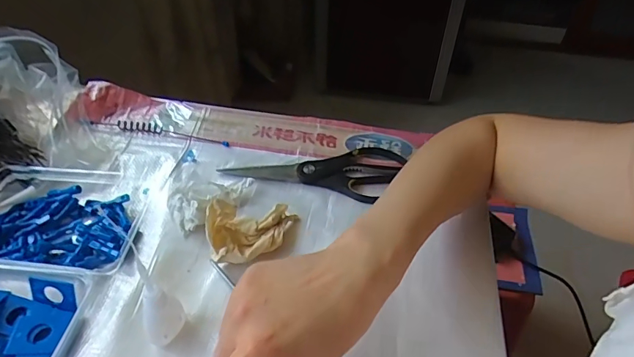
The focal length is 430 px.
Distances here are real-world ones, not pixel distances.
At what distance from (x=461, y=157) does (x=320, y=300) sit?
0.630 feet

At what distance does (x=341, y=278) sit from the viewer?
0.928 ft

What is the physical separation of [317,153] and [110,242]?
25.2 cm

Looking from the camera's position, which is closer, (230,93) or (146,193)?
(146,193)

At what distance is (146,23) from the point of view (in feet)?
4.649

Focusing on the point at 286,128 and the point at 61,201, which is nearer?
the point at 61,201

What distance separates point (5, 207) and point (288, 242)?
299 millimetres

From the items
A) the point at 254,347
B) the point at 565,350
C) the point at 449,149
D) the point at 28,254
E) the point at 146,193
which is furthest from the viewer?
the point at 565,350

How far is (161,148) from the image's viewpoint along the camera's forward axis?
559mm

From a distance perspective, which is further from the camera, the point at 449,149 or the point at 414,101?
the point at 414,101

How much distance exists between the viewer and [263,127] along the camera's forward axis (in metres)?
0.579

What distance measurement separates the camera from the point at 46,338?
1.208 feet

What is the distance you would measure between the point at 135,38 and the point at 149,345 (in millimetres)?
1335

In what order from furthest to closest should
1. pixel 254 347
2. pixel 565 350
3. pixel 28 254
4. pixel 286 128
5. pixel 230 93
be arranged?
pixel 230 93
pixel 565 350
pixel 286 128
pixel 28 254
pixel 254 347

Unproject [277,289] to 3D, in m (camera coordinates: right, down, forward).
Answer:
(-0.025, 0.071, 0.278)

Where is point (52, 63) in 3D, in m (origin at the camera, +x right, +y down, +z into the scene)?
(-0.334, -0.145, 0.552)

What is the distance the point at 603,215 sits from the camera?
0.326 meters

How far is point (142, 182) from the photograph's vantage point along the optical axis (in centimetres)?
50.3

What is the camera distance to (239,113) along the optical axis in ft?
1.984

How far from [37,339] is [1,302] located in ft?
0.197

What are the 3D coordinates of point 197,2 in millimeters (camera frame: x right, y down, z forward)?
(-392, -577, 1419)

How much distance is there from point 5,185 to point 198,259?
23.7 centimetres

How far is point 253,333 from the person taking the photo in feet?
0.859
